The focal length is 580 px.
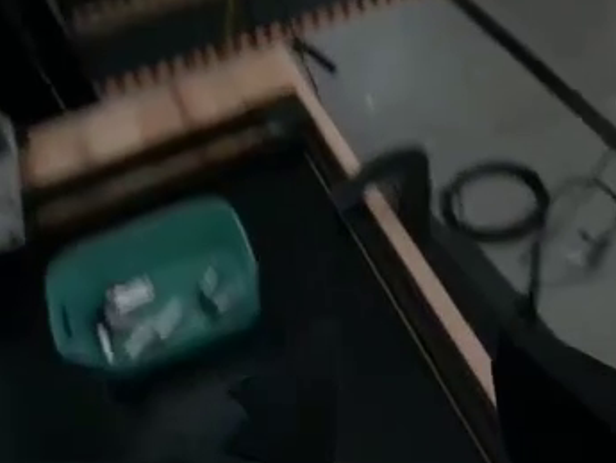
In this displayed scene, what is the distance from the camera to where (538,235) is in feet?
4.856

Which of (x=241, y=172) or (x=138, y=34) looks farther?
(x=138, y=34)

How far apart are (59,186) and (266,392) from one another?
1.921 ft

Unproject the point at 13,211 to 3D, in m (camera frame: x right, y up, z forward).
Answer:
(-0.276, 0.018, 0.572)

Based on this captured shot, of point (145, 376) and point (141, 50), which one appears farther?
point (141, 50)

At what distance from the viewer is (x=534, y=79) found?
1.855 m

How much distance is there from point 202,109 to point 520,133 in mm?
1308

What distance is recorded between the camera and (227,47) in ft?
6.908

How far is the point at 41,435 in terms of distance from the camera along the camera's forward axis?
0.455 meters

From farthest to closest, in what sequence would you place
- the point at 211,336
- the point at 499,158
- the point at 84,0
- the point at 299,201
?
the point at 84,0 > the point at 499,158 > the point at 299,201 > the point at 211,336

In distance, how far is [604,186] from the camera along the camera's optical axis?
1.553 m

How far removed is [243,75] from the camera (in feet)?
2.269

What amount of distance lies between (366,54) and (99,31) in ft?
3.311

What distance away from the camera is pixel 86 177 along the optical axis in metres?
0.610

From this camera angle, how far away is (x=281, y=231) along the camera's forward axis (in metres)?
0.545

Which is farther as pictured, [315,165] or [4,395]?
[315,165]

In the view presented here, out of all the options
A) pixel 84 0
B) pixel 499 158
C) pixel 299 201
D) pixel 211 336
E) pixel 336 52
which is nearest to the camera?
pixel 211 336

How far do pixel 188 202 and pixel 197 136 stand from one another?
3.39 inches

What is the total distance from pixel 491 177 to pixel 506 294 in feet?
2.756

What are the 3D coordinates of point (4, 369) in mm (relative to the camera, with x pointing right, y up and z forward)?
(-248, -113, 496)

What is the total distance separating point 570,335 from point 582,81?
3.111 feet

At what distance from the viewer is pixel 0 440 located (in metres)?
0.457

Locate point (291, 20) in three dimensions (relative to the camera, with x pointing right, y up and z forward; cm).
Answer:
(-5.6, 79.8, 222.9)
